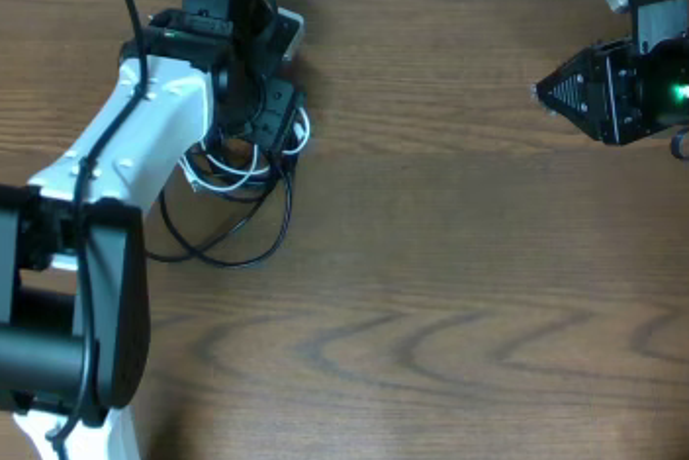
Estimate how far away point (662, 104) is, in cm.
59.3
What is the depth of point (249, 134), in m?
0.843
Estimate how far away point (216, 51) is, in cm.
66.2
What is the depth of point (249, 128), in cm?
84.3
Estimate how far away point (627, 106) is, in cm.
60.5
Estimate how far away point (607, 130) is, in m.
0.606
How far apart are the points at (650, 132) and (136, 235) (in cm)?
35.9
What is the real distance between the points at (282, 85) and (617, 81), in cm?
34.0
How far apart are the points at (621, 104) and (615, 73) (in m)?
0.022
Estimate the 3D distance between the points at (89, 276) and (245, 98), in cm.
33.4
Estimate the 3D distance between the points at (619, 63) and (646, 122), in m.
0.050
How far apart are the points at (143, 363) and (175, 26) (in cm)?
29.8
